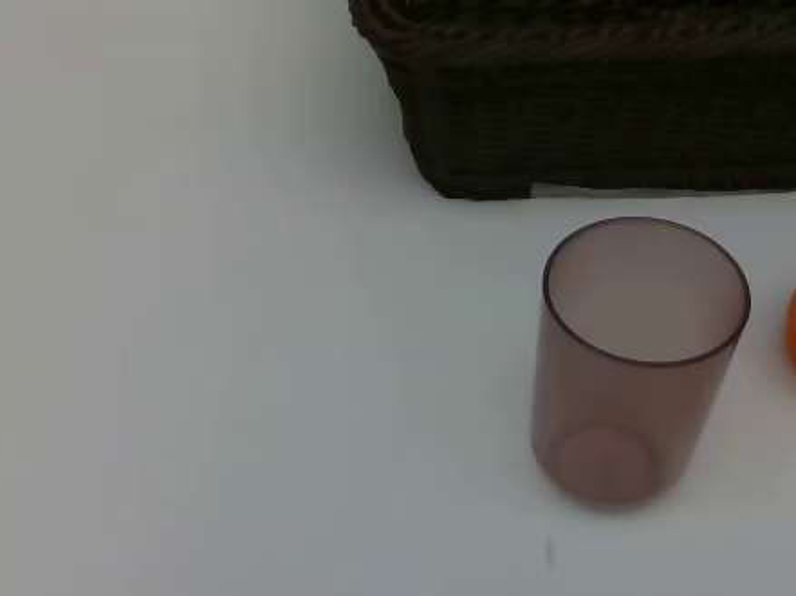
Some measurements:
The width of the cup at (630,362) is 6.6 cm.
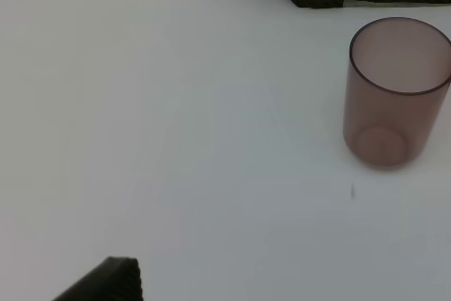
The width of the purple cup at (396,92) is 6.5 cm.
